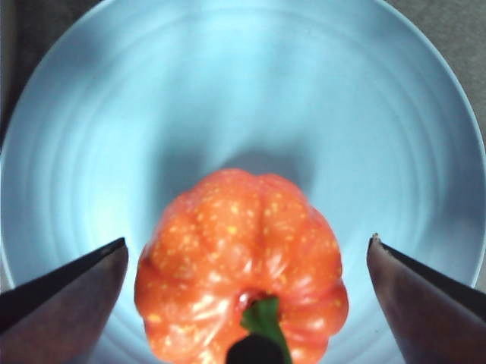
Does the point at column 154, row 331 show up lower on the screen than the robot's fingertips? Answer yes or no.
Yes.

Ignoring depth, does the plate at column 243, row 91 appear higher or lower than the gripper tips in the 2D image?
Higher.

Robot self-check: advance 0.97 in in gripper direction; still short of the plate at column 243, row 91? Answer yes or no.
Yes.

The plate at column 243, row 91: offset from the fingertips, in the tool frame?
Left: 0.1 in, then up: 2.1 in, then forward: 2.0 in.

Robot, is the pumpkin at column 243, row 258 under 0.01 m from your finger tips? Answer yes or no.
No.

